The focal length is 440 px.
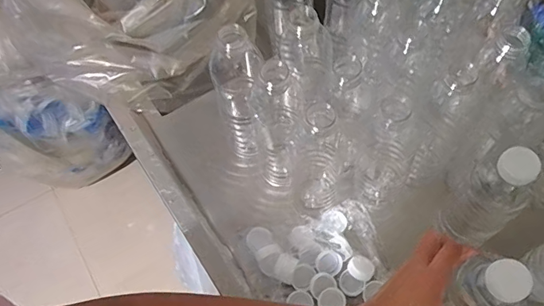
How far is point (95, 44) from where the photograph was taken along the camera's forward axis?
640 millimetres

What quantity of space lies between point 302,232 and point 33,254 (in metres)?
1.587

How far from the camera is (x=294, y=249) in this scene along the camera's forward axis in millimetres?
514

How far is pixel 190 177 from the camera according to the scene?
0.609 metres

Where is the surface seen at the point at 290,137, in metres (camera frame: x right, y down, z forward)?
(0.025, -0.019, 0.576)

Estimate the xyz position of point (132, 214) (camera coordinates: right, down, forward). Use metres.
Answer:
(-0.542, 0.244, 1.741)

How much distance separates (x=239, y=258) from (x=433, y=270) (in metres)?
0.238

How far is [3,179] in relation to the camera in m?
1.623

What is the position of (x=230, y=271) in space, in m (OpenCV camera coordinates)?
(-0.050, 0.147, 0.535)

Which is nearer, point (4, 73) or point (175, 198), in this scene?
point (175, 198)

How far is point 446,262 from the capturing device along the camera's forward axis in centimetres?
38.8

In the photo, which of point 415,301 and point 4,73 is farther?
point 4,73

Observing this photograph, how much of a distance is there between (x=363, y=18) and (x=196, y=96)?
286mm

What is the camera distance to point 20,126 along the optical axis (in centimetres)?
118.0

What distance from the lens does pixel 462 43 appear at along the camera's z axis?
49.0 cm

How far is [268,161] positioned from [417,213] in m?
0.206

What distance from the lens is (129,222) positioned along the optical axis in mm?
1765

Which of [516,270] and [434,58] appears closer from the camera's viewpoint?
[516,270]

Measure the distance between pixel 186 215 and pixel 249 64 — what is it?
8.33 inches

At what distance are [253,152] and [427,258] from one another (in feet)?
0.921

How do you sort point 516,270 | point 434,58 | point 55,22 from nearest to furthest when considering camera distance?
point 516,270, point 434,58, point 55,22

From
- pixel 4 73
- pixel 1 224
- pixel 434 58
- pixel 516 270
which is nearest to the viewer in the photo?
pixel 516 270

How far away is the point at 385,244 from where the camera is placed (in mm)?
547
